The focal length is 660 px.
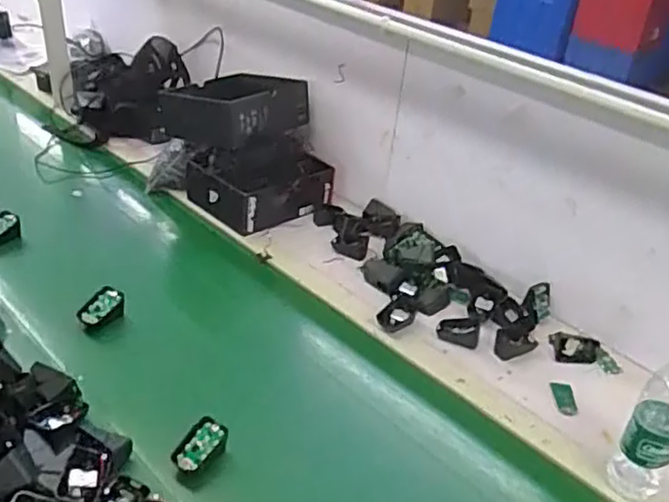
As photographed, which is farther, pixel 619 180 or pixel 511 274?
pixel 511 274

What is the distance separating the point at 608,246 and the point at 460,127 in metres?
0.33

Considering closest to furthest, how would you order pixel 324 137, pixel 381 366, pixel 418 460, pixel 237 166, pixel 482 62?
pixel 418 460, pixel 381 366, pixel 482 62, pixel 237 166, pixel 324 137

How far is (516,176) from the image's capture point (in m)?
1.17

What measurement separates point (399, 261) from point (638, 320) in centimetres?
41.3

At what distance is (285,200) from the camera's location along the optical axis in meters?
1.33

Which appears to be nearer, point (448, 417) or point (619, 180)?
point (448, 417)

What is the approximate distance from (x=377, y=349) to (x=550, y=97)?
49.3 centimetres

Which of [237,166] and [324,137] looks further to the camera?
[324,137]

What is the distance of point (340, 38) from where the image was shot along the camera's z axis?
1.37m

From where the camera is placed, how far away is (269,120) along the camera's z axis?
1.34 m

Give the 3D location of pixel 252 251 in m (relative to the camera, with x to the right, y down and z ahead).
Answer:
(-0.152, 0.002, 1.246)

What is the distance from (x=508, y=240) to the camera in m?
1.21

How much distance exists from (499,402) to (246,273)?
52.9 centimetres

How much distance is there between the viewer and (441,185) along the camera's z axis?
128.2 cm

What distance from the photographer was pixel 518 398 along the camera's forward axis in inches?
38.54

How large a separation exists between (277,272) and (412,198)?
32.3cm

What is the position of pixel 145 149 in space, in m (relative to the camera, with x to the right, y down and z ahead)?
(-0.438, -0.234, 1.558)

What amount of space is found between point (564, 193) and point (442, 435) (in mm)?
468

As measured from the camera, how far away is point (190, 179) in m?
1.37

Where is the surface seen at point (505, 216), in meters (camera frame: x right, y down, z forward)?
(0.312, -0.063, 1.205)

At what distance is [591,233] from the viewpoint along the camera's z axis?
42.90 inches

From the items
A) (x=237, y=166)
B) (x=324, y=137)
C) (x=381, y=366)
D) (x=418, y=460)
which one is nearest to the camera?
(x=418, y=460)
